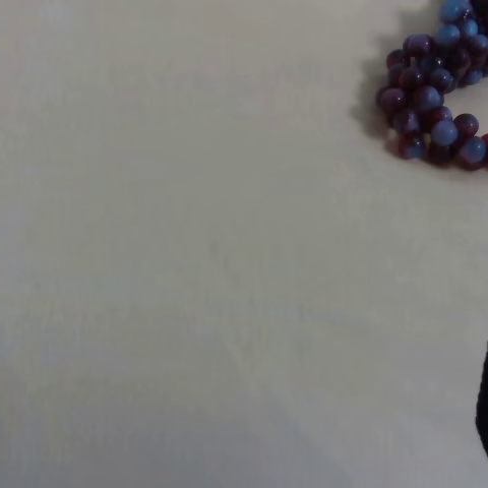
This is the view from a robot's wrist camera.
How much more must the gripper move forward for its fingers to be level with the grapes at x=452, y=85?
A. 83.8 centimetres B. 382.2 centimetres C. 39.2 centimetres D. 179.0 centimetres
Answer: C.
Sideways distance, fingertips to the grapes at x=452, y=85?
A. right by 19.2 centimetres B. left by 19.2 centimetres
Answer: A.
